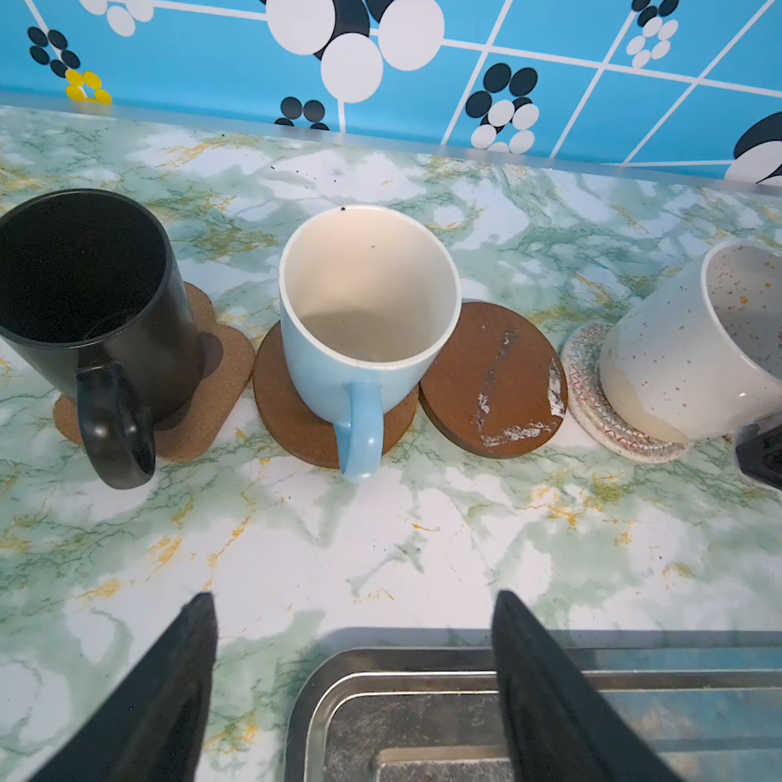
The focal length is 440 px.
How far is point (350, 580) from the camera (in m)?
0.248
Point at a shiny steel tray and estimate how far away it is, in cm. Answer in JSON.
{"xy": [376, 666], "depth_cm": 22.5}
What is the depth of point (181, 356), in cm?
23.5
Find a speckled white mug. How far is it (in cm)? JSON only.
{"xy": [715, 346], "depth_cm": 22.2}
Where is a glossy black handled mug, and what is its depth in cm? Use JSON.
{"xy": [78, 298], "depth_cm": 24.4}
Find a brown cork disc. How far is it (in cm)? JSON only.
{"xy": [285, 419], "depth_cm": 27.2}
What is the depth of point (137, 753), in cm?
6.3
